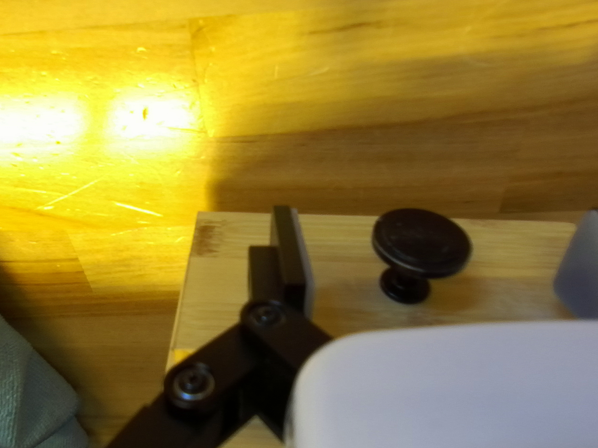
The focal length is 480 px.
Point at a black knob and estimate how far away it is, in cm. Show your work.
Position in the image: (419, 240)
Opposite edges: (383, 260), (470, 244)
Span in the image = sqrt((470 - 383)^2 + (260 - 244)^2) = 88 px
True span: about 2.6 cm
Depth = focal length * true span / span in the image = 480 * 2.6 / 88 = 14.2 cm
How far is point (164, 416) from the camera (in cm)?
8.9
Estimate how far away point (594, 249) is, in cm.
13.4
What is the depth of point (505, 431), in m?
0.06
